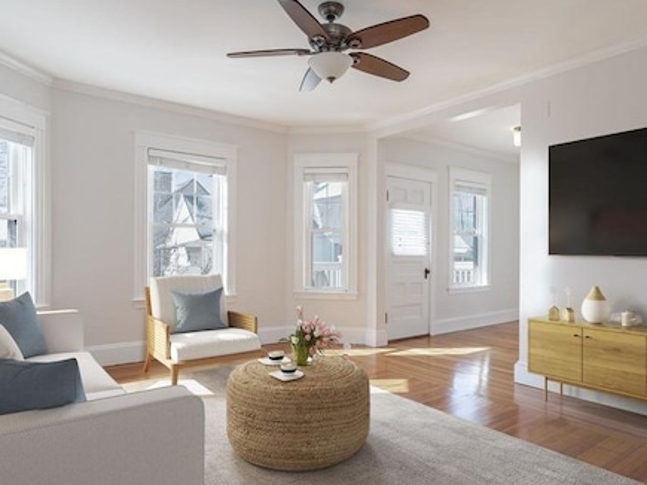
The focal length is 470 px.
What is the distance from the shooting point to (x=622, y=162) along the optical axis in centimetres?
337

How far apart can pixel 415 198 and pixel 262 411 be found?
4.28 metres

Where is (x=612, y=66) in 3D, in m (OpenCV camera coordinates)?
(2.15, -1.31, 3.48)

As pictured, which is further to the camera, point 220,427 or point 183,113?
point 183,113

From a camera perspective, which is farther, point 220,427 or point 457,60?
point 457,60

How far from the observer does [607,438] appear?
9.48 ft

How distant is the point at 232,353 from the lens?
3.75 m

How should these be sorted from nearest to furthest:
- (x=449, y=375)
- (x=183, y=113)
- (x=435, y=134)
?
1. (x=449, y=375)
2. (x=183, y=113)
3. (x=435, y=134)

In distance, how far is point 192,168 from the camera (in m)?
5.11

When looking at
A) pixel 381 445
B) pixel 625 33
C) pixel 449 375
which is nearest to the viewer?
pixel 381 445

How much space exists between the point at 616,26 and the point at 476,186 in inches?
152

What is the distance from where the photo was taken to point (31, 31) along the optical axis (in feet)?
10.9

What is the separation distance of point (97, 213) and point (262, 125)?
213 cm

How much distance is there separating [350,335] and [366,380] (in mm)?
3024

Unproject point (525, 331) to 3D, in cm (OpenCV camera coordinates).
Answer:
(172, 75, 398)

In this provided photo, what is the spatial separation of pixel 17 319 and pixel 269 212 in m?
3.18

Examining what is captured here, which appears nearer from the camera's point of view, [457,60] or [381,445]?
[381,445]

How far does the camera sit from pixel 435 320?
20.7 feet

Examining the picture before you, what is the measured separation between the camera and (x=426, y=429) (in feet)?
9.83

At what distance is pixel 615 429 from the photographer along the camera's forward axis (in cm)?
304

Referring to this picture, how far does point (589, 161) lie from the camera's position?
11.7 feet

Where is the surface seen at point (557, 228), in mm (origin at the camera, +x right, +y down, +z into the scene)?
(1885, -114, 3765)

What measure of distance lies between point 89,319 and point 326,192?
2.97 m
